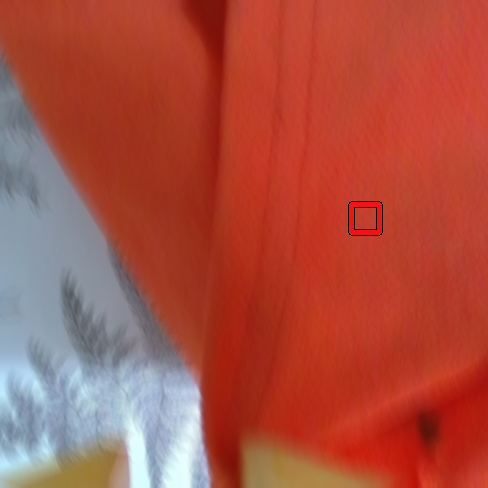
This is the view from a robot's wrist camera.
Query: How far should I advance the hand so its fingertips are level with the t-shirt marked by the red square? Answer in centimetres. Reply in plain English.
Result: 1.6 cm forward.
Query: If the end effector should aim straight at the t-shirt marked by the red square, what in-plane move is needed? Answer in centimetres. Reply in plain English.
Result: Jog 3.4 cm to the right and 4.6 cm up.
